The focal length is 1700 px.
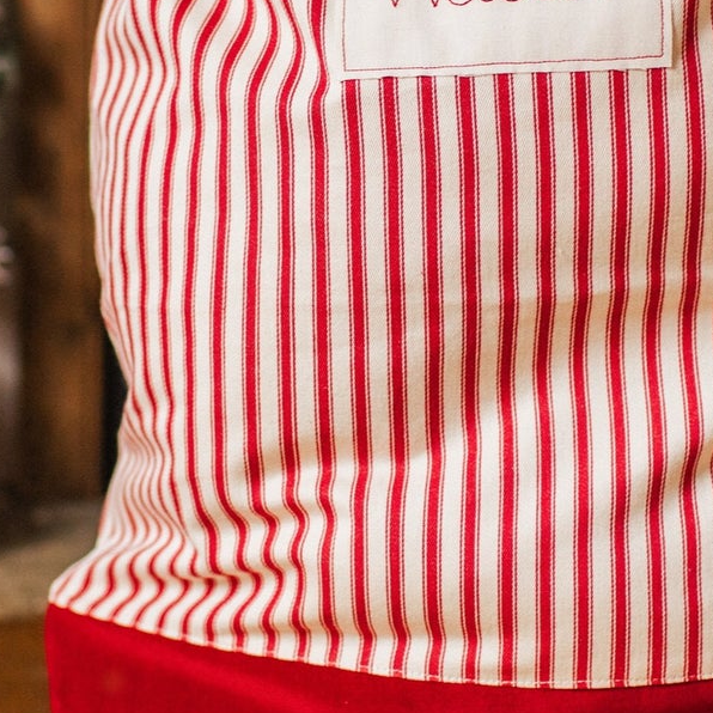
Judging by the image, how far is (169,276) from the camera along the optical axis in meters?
0.87

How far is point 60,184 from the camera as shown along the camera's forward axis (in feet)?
5.08

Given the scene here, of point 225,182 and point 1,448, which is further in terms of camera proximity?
point 1,448

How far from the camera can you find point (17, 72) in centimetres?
151

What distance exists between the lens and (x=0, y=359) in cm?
162

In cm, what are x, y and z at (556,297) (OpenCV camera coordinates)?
(10, -3, 83)

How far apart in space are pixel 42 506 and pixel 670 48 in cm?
96

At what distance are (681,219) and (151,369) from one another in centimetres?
28

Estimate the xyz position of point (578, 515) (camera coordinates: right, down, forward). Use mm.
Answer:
(107, 76, 827)

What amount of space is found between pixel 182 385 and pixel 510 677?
22 centimetres

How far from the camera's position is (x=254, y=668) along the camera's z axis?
34.6 inches

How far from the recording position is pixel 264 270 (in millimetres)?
838

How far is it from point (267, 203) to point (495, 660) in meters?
0.25

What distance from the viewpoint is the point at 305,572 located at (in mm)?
852

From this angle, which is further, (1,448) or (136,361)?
(1,448)

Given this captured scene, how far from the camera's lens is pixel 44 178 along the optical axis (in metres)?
1.55

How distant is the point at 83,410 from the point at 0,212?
0.20 m

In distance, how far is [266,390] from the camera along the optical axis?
846 mm

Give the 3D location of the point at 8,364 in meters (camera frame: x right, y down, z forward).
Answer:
(-0.33, 0.01, 1.62)

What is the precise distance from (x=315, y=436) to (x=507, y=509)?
10 centimetres
